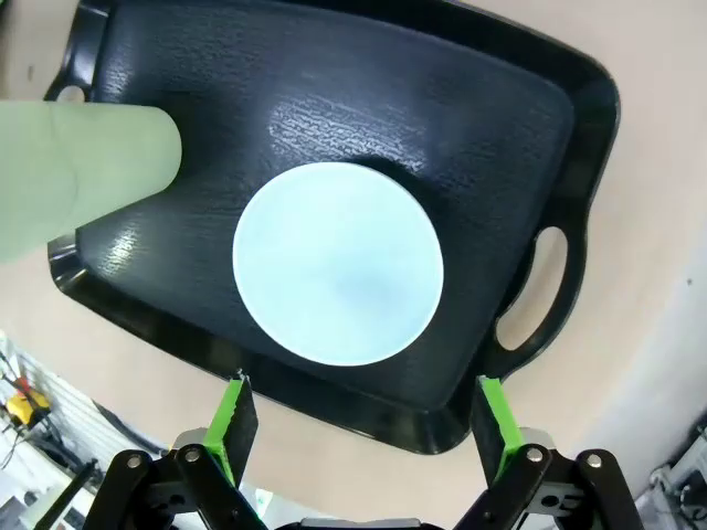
**What's the z-distance of the bowl at (337, 263) from the camera? (in centimetres) A rough figure will do.**
21 cm

**Could you estimate how much farther the point at (378, 458) is from the camera than the point at (512, 83)? (in centimetres) A rough figure will do.**
12 cm

**Give me the range from the camera to the point at (162, 416). (in centimetres) A rough figure will do.**
36 cm

**Is the distance from the camera to the point at (62, 414) smaller than the distance from the camera to the point at (185, 306)? Reply YES or NO.**
NO

**Depth-wise, which is further back, the point at (555, 21) or the point at (580, 370)?**
the point at (580, 370)

**Distance from the point at (555, 21) to the bowl at (337, 263)? (in centimetres) A rough figure will do.**
19 cm

**What is the distance between the point at (580, 370) and the point at (162, 416), measured point to point? (in centimetres) A rough figure will do.**
39 cm

